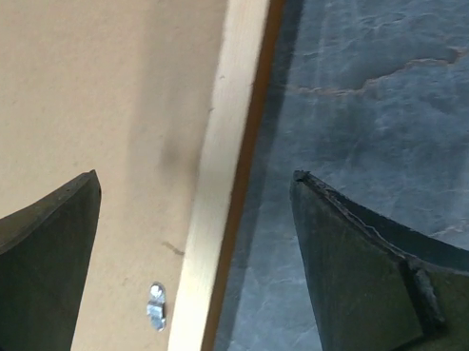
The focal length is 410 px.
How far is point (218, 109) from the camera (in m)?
0.157
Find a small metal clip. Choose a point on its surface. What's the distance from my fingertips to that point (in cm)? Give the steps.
Where the fingertips would meet: pixel (194, 181), depth ≈ 15.0 cm
Small metal clip: pixel (157, 299), depth ≈ 19.4 cm
Forward = object depth - fingertip depth = 19.4 - 15.0 = 4.4 cm
Right of the fingertips ≈ -1.8 cm
Down from the fingertips ≈ 6.1 cm
Total distance = √(forward² + right² + down²) = √(4.4² + (-1.8)² + 6.1²) = 7.7 cm
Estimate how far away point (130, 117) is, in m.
0.186
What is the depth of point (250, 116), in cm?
15.5
